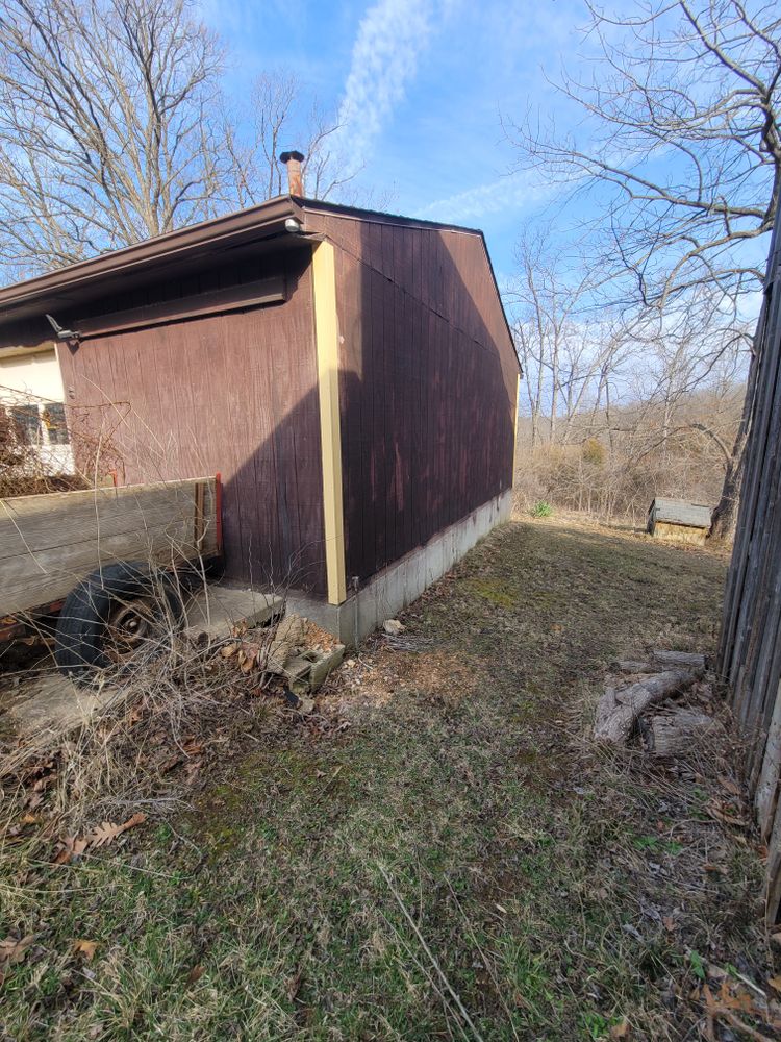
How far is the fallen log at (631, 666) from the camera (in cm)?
341.0
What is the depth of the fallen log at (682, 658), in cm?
321.9
